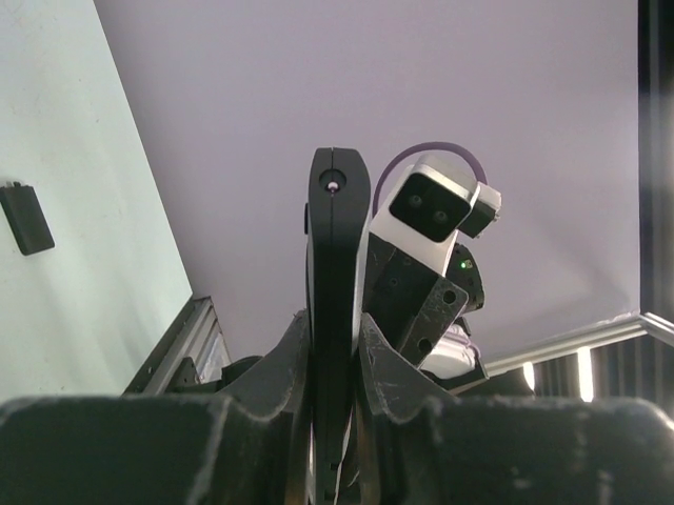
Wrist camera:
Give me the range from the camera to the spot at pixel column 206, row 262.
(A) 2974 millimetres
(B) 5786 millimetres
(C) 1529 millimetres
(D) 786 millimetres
(D) 786 millimetres
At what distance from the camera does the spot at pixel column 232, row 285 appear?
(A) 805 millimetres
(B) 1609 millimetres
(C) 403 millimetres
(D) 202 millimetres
(A) 805 millimetres
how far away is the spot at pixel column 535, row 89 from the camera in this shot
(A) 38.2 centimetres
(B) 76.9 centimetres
(B) 76.9 centimetres
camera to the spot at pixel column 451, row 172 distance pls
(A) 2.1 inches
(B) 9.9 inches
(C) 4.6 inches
(B) 9.9 inches
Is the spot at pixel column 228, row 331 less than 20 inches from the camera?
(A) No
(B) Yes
(A) No
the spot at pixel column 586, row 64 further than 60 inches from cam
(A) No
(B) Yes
(A) No
